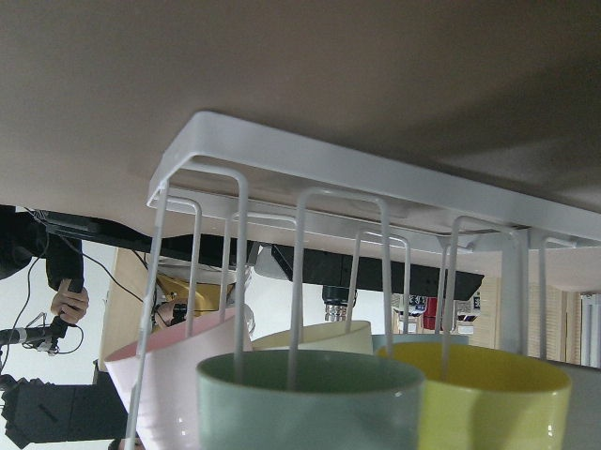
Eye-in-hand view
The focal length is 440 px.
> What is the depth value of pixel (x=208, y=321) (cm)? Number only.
26.8
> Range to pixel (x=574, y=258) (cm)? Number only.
40.2
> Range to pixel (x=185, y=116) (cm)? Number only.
14.4
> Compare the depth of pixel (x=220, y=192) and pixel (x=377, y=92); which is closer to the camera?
pixel (x=377, y=92)
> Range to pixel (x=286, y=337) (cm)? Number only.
28.0
